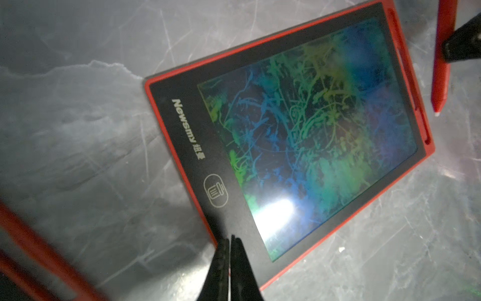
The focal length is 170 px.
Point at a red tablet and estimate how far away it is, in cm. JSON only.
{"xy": [293, 120], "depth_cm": 12.1}
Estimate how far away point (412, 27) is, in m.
0.163
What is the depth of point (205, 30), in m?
0.107
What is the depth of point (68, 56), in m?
0.088
